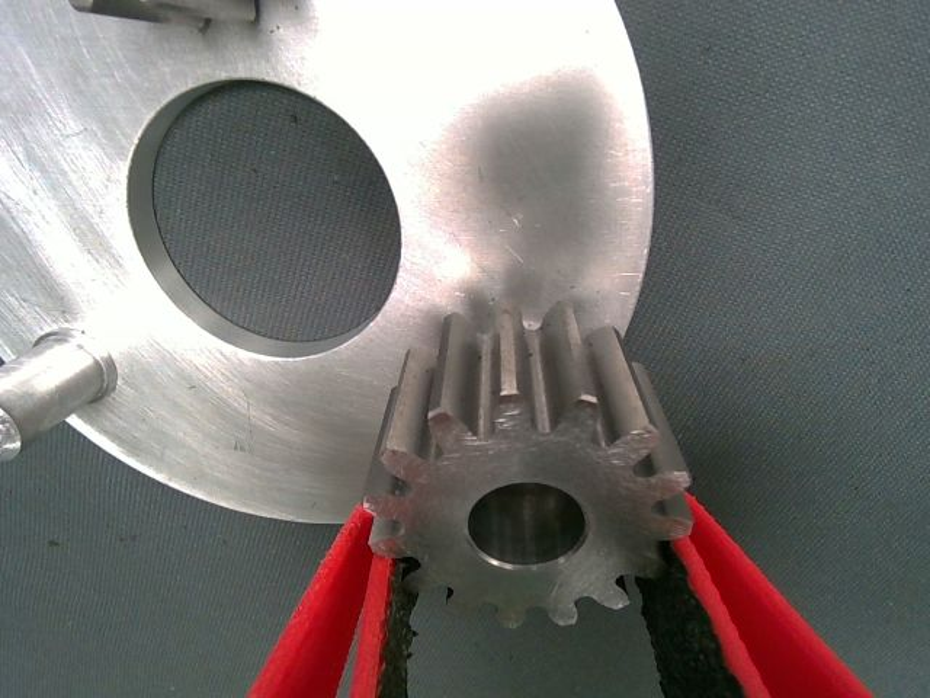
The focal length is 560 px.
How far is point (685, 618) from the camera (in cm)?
6.8
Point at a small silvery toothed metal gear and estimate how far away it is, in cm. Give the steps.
Position in the image: (531, 479)
Edge pixels: (369, 481), (679, 452)
Apparent size = sqrt((679 - 369)**2 + (481 - 452)**2) = 311 px
Actual size ~ 3.9 cm
Distance = focal length * actual size / apparent size = 560 * 3.9 / 311 = 7.0 cm
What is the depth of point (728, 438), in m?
0.118
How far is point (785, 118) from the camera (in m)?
0.091
